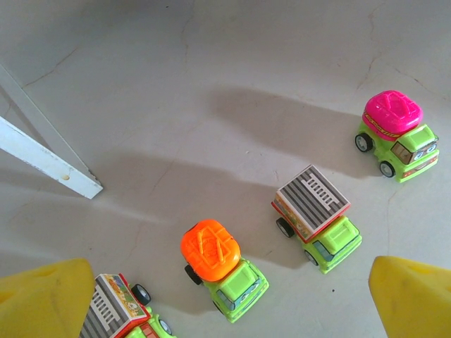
On which side of the pink-top truck at [403, 144], right or left as the camera sees it, should a brace go so it doesn't tip when the gripper pulls it sideways?
Answer:
Left
Suppose the image were accidentally flipped horizontally. Would the pink-top truck at [403, 144] then show up to the left or right of the orange-topped truck at [235, 283]?
Answer:
Left
If a waterline drawn on the image rose steadily from its bottom edge, which of the pink-top truck at [403, 144] or the orange-topped truck at [235, 283] would it reach last?
Answer:
The pink-top truck
